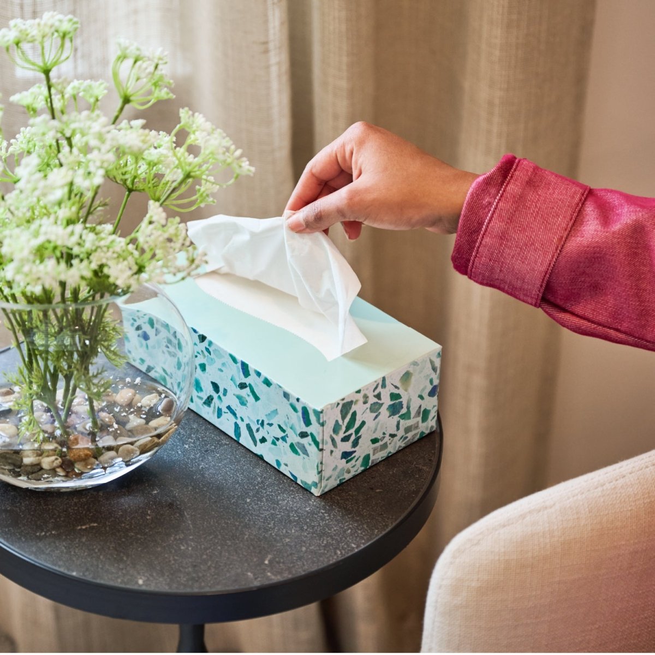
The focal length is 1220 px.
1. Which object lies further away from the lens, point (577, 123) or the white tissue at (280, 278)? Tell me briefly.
Looks like point (577, 123).
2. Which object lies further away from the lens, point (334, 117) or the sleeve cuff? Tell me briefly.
Looks like point (334, 117).
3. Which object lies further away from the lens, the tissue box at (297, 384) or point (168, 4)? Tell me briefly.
Looks like point (168, 4).
